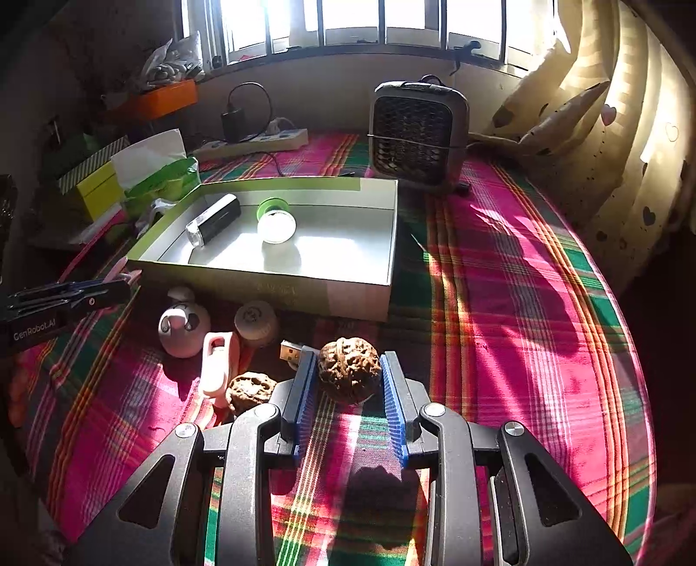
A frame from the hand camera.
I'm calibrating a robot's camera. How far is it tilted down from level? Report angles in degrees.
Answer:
about 46 deg
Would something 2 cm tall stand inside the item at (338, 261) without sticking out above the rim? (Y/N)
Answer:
Y
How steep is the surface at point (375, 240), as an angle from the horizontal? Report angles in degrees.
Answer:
about 1 deg
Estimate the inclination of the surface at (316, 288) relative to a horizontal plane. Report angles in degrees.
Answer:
about 90 deg
